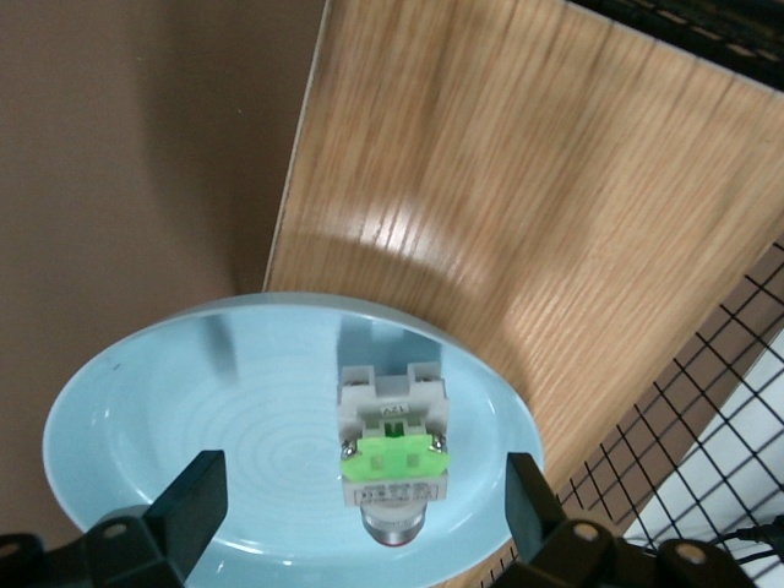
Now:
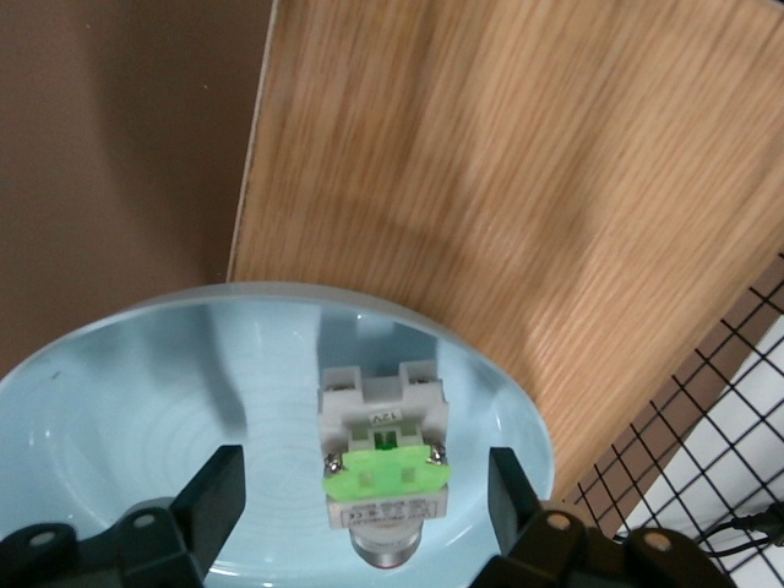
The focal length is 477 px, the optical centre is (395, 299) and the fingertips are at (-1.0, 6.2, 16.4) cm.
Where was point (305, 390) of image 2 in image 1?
[326, 385]
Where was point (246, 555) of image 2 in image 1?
[269, 534]
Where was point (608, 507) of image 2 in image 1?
[595, 502]
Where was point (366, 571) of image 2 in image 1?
[376, 553]
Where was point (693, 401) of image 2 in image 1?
[671, 406]
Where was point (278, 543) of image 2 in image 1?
[299, 523]
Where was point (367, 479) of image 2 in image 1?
[378, 463]
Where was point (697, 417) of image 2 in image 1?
[674, 420]
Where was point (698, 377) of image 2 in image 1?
[676, 385]
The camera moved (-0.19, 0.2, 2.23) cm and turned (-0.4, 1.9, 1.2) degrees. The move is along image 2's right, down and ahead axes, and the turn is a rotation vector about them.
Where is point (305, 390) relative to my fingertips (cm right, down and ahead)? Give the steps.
In image 1: (326, 385)
Lens distortion: small
With the camera's turn undone = (326, 385) rotated by (0.4, -1.9, -1.2) degrees = (312, 384)
Parallax in x = 312 − 305 = 7 px, too small to triangulate
Depth ≈ 15.1 cm
Right of the camera = (x − centre x) × depth ÷ focal length = (305 − 395) × 15.1 ÷ 477 = -2.8 cm
Down from the camera = (y − centre y) × depth ÷ focal length = (390 − 299) × 15.1 ÷ 477 = 2.9 cm
Offset = (right, down, depth) − fingertips = (-2.8, 2.9, 15.1) − (-1.0, 6.2, 16.4) = (-1.8, -3.3, -1.3) cm
Would closing now pinch that exact spot? no
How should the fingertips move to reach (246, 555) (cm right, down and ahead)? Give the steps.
In image 1: (269, 534)
Lens distortion: small
With the camera's turn undone = (269, 534) rotated by (0.4, -1.9, -1.2) degrees = (257, 535)
Parallax in y = 535 − 555 = -20 px
Pixels from centre = 535 − 299 = 236 px
Depth = (focal length × move down − pixels from centre × move ahead) ÷ parallax = (477 × 0.2 − 236 × 2.23) ÷ (-20) = (95.4 − 526.28) ÷ (-20) = -430.88 ÷ (-20) = 21.5 cm
Right of the camera ≈ -6.8 cm
Down from the camera ≈ 11.7 cm
Offset = (right, down, depth) − fingertips = (-6.8, 11.7, 21.5) − (-1.0, 6.2, 16.4) = (-5.8, 5.5, 5.1) cm
Would closing now pinch that exact spot? no
